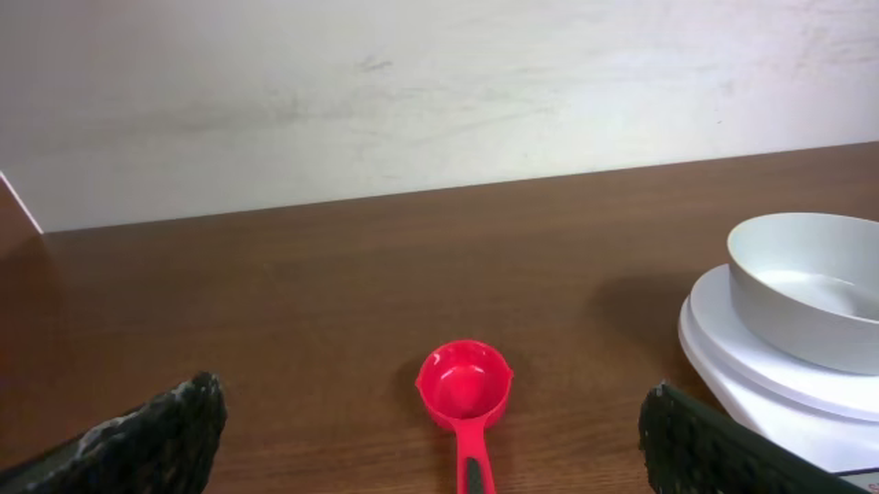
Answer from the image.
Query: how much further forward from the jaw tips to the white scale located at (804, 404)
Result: 111 millimetres
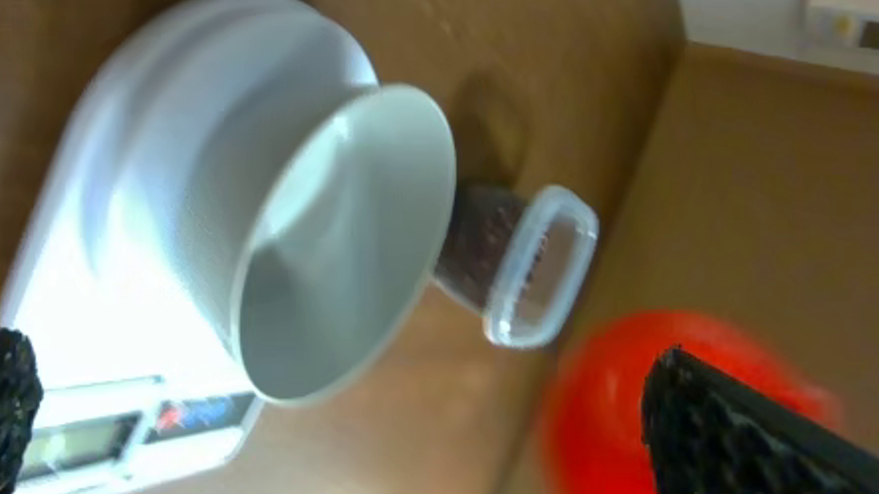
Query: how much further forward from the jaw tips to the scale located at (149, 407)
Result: 122 millimetres
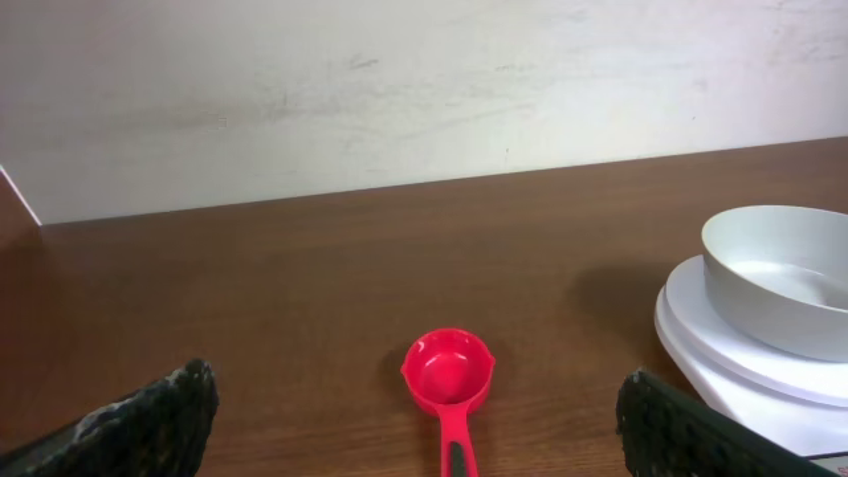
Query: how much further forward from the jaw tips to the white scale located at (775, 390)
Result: 111 millimetres
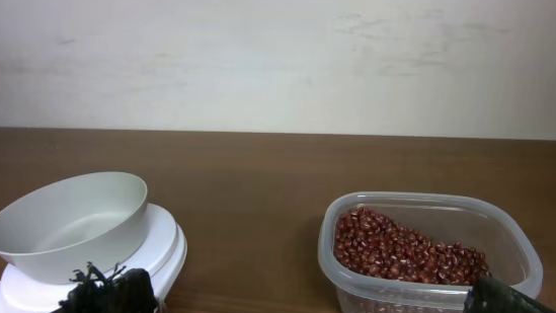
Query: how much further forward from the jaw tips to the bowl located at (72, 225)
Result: 202 millimetres
